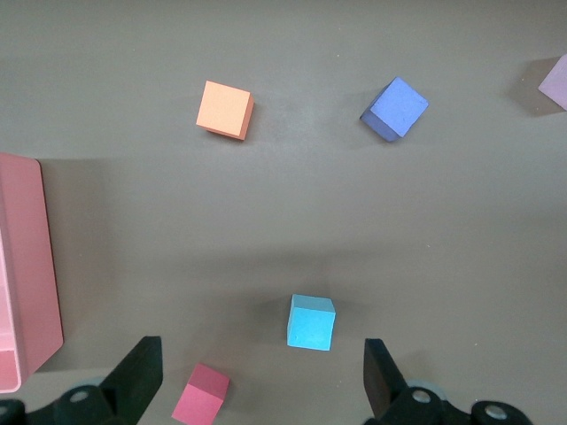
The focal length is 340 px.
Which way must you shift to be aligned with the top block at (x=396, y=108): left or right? right
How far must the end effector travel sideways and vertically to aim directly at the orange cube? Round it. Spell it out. left: seven centimetres, up: seventeen centimetres
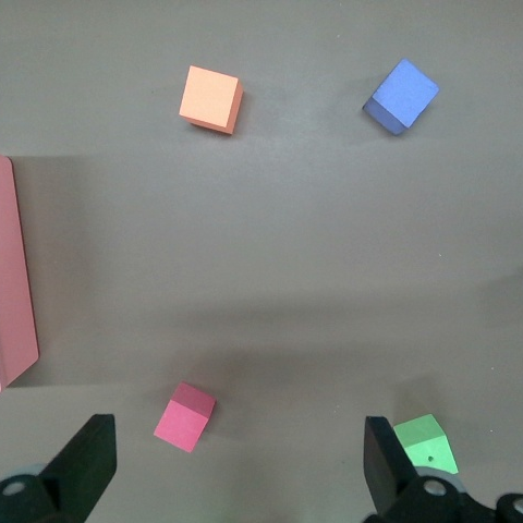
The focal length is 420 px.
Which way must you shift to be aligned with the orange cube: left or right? left
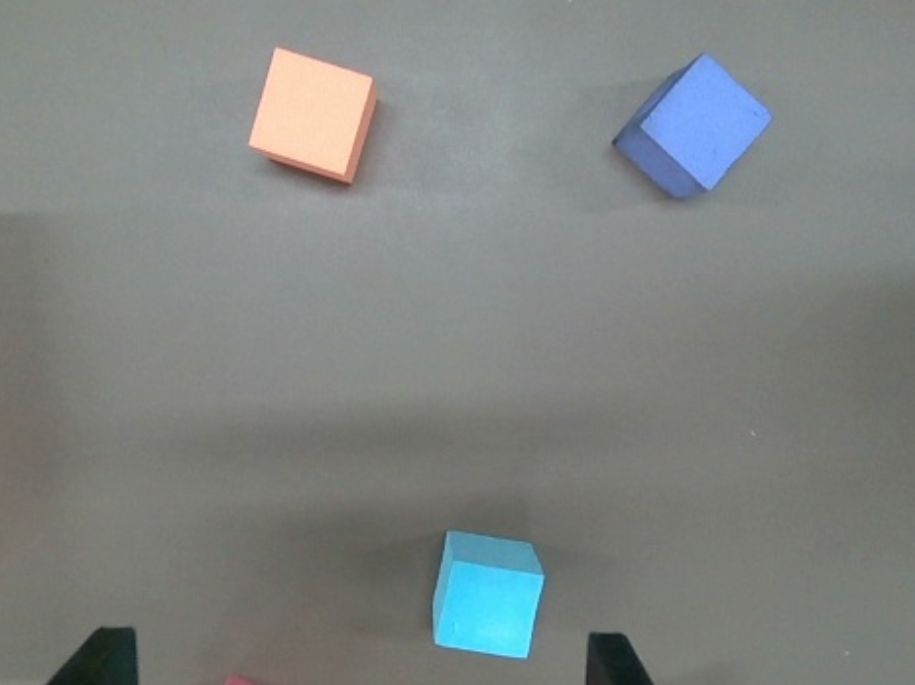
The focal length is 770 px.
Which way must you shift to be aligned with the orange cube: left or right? left
